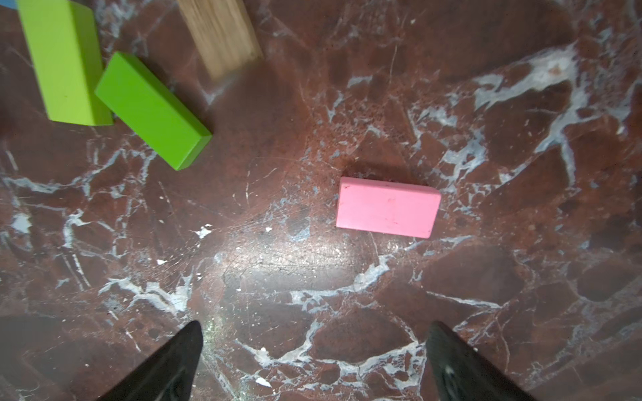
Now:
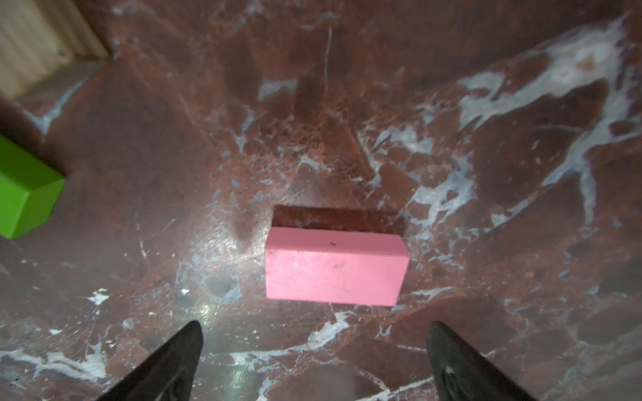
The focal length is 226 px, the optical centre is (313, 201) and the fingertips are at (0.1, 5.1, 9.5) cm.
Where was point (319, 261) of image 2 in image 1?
[377, 195]
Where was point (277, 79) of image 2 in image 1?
[360, 75]
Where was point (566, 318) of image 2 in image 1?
[566, 272]
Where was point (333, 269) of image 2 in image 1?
[386, 203]
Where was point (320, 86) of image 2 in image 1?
[386, 80]
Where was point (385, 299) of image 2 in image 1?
[422, 232]
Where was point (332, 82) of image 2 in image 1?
[394, 77]
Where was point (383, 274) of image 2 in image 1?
[421, 210]
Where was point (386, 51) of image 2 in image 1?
[429, 60]
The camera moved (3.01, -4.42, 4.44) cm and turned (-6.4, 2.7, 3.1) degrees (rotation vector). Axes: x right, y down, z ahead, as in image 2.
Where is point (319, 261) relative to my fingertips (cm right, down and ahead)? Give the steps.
Match in image 1: (377, 195)
Lens distortion: small
Corrected for the turn = (377, 195) rotated by (6.4, -2.7, -3.1) degrees = (365, 167)
Shift in y = 167 - 261 = -94 px
Pixels from centre = 167 - 201 = -34 px
Depth = (focal length × move down - pixels from centre × move ahead) / shift = (226 × (-4.42) - (-34) × 4.44) / (-94) = (-998.92 - (-150.96)) / (-94) = -847.96 / (-94) = 9.0 cm
Right of the camera ≈ 0.2 cm
Down from the camera ≈ 2.2 cm
From the fingertips = (right, down, depth) - fingertips = (0.2, 2.2, 9.0) - (0.1, 5.1, 9.5) = (0.1, -2.9, -0.5) cm
Would the fingertips close on that exact spot? no
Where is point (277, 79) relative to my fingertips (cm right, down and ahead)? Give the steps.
Match in image 1: (360, 75)
Lens distortion: small
Corrected for the turn = (360, 75) rotated by (6.4, -2.7, -3.1) degrees = (344, 39)
Shift in x = 344 - 277 = 67 px
Pixels from centre = 344 - 313 = 31 px
Depth = (focal length × move right - pixels from centre × move ahead) / shift = (226 × 3.01 - 31 × 4.44) / 67 = (680.26 - 137.64) / 67 = 542.62 / 67 = 8.1 cm
Right of the camera ≈ -1.3 cm
Down from the camera ≈ -4.1 cm
From the fingertips = (right, down, depth) - fingertips = (-1.3, -4.1, 8.1) - (0.1, 5.1, 9.5) = (-1.4, -9.2, -1.4) cm
Would the fingertips close on that exact spot? no
